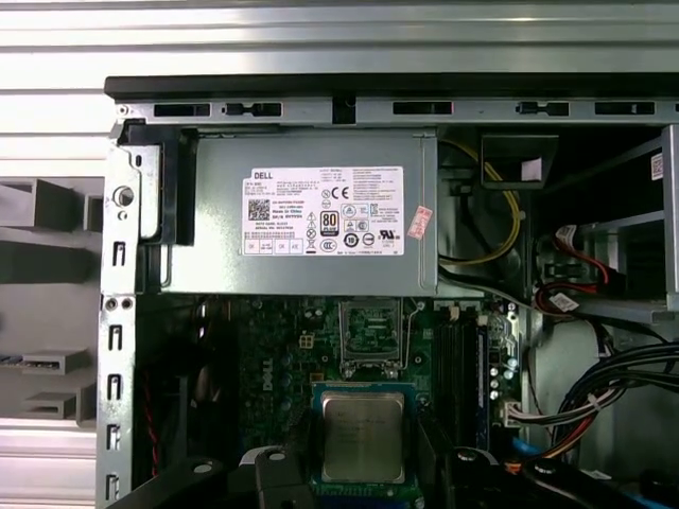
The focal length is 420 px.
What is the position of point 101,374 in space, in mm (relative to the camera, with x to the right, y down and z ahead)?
(-107, 52, 186)

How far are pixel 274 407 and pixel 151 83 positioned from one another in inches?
9.91

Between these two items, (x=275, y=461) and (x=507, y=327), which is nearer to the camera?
(x=275, y=461)

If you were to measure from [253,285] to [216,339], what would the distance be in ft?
0.330

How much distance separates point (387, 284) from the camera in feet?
0.652

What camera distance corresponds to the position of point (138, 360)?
190mm

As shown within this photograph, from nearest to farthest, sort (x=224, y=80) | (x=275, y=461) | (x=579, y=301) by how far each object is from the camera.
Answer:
(x=275, y=461) < (x=224, y=80) < (x=579, y=301)

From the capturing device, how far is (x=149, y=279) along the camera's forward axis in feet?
0.654

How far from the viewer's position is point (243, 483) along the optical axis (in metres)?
0.099

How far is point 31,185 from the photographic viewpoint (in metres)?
0.326

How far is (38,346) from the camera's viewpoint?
0.359m

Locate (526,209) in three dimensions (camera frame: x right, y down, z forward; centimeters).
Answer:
(15.3, -4.1, 34.3)

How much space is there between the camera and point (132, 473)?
0.610 ft

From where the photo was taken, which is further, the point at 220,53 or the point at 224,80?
the point at 220,53

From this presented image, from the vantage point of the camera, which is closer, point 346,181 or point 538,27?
point 346,181

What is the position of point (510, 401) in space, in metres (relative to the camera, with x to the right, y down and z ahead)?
(0.128, 0.106, 0.312)

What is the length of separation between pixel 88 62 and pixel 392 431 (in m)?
0.412

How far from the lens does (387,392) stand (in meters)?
0.149

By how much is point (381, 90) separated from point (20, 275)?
27.5 centimetres

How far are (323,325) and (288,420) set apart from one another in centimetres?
8.2

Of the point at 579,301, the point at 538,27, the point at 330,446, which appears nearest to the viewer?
the point at 330,446

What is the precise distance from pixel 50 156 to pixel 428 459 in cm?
41.0

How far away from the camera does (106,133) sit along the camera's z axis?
371 millimetres
